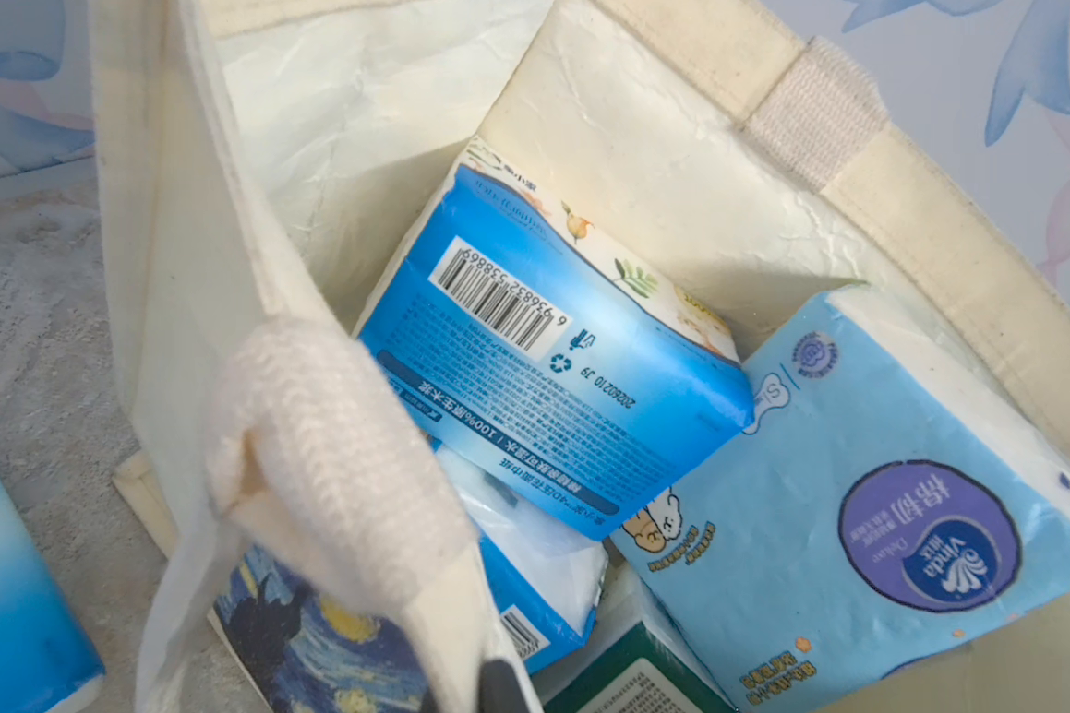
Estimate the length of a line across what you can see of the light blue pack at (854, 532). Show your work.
Physical size: about 14.0 cm
Edge pixels: (709, 668), (1000, 396)
Size in the image = sqrt((1000 - 709)^2 + (668 - 396)^2) = 398 px
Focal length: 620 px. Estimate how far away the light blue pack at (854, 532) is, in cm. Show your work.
Depth = focal length * physical size / size in the image = 620 * 14.0 / 398 = 21.8 cm
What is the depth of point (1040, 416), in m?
0.217
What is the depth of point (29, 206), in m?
0.358
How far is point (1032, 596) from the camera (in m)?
0.184
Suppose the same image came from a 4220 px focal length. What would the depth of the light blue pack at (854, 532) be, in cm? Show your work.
Depth = focal length * physical size / size in the image = 4220 * 14.0 / 398 = 148.4 cm
